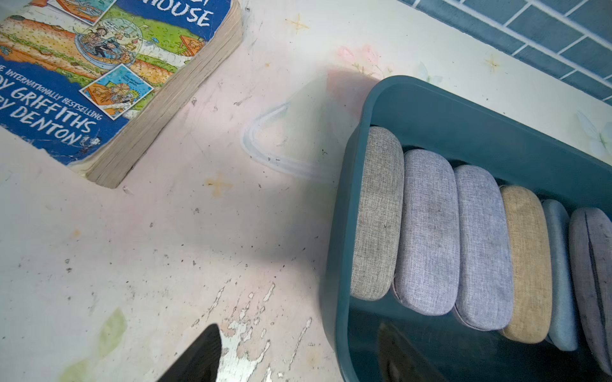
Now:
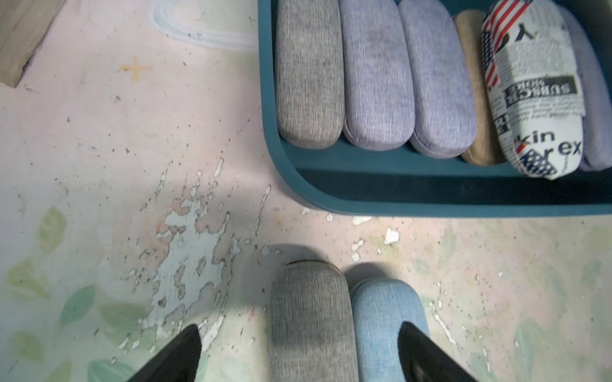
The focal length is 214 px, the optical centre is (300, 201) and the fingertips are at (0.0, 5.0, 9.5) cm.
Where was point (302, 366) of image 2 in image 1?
out of view
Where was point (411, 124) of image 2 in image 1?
[453, 300]
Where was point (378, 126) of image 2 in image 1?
[424, 298]
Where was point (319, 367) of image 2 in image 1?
out of view
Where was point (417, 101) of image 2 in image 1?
[462, 276]
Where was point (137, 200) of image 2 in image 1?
[192, 314]
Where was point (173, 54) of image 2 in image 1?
[252, 175]
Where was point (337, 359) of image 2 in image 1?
out of view
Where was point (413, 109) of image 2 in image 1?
[457, 284]
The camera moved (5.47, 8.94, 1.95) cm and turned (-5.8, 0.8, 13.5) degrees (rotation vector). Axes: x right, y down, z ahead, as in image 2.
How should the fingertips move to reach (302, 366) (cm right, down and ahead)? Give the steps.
Same point in image 1: out of view, so can't triangulate
Depth ≈ 13.4 cm
Right of the camera ≈ 0.2 cm
Down from the camera ≈ 9.7 cm
Offset = (right, down, depth) − fingertips = (0.2, 9.7, 13.4) − (0.0, 5.0, 9.5) = (0.2, 4.7, 3.9) cm
Between the fingers? no
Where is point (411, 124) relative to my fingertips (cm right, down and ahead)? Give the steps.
Same point in image 1: (453, 300)
Lens distortion: small, but non-square pixels can throw off triangulation
Depth ≈ 17.9 cm
Right of the camera ≈ 9.4 cm
Down from the camera ≈ -6.0 cm
Offset = (right, down, depth) − fingertips = (9.4, -6.0, 17.9) − (0.0, 5.0, 9.5) = (9.4, -11.0, 8.4) cm
Between the fingers? no
